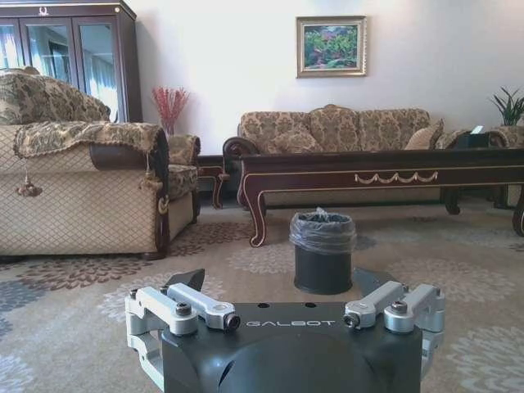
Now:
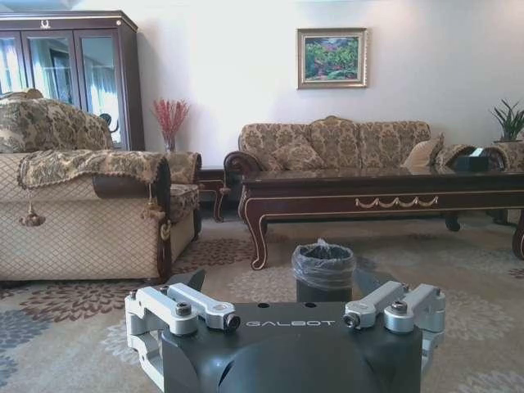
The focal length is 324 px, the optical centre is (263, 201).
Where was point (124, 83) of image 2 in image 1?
[122, 70]
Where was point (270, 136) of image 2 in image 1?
[269, 124]
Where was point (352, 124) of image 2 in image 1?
[351, 112]
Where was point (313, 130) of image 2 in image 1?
[312, 118]
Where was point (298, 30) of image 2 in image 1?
[297, 18]
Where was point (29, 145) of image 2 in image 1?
[25, 117]
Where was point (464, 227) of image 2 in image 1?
[464, 211]
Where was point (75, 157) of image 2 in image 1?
[72, 127]
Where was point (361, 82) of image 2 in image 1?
[360, 70]
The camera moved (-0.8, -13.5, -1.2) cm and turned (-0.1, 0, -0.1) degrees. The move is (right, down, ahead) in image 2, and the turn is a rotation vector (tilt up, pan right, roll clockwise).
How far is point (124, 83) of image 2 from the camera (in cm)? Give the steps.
Match in image 1: (122, 70)
Lens distortion: small
Without the rotation = (122, 70) rotated by (0.1, 0, 0.1) degrees = (122, 69)
Shift in y = 69 - 83 = -14 px
Pixels from centre = 69 - 201 = -132 px
Depth = (focal length * move down - pixels from centre * move ahead) / shift = (324 * (-13.5) - (-132) * (-1.2)) / (-14) = (-4374 - 158.4) / (-14) = -4532.4 / (-14) = 323.7 cm
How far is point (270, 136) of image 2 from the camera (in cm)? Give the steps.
Match in image 1: (269, 124)
Lens distortion: small
Without the rotation = (269, 124) rotated by (0.1, 0, 0.1) degrees = (269, 123)
Shift in y = 123 - 136 = -13 px
Pixels from centre = 123 - 201 = -78 px
Depth = (focal length * move down - pixels from centre * move ahead) / shift = (324 * (-13.5) - (-78) * (-1.2)) / (-13) = (-4374 - 93.6) / (-13) = -4467.6 / (-13) = 343.7 cm
